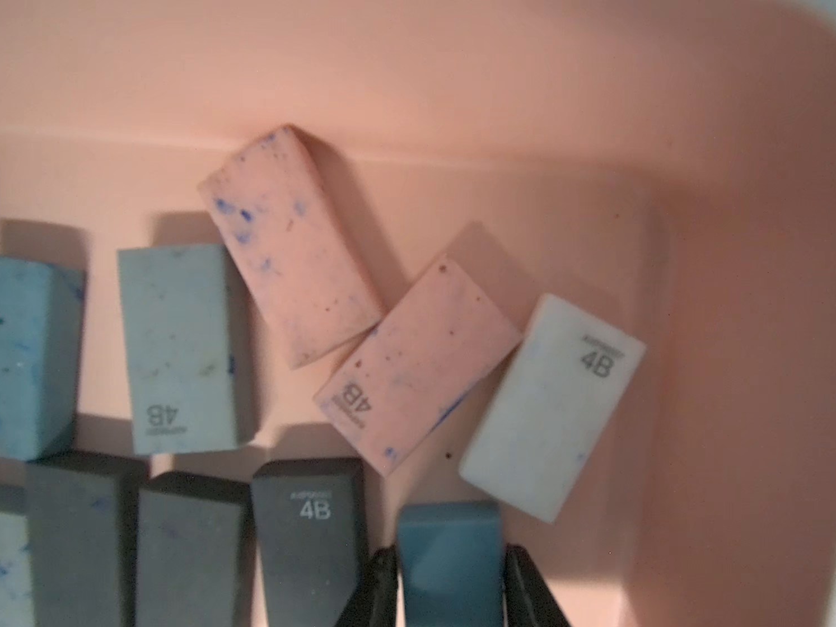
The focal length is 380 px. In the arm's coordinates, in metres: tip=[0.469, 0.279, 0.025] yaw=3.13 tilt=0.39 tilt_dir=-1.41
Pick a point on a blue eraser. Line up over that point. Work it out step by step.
Blue eraser: pixel (451, 605)
Where the gripper would land: (442, 561)
Offset right in the image ≈ 0.003 m
Offset up in the image ≈ -0.005 m
Image right, in the arm's axes = (cos(yaw), sin(yaw)) = (cos(3.13), sin(3.13)) = (-1.000, 0.012)
Image up, in the arm's axes = (-sin(yaw), cos(yaw)) = (-0.012, -1.000)
Move = offset right × image right + offset up × image up = 0.003 × (-1.000, 0.012) + (-0.005) × (-0.012, -1.000) = (-0.003, 0.005) m
Target = tip + move = (0.469, 0.279) + (-0.003, 0.005) = (0.466, 0.284) m
Length of the move = √((-0.003)² + 0.005²) = 0.006 m
Already lined up (within 0.02 m)? 0.006 < 0.02, so yes
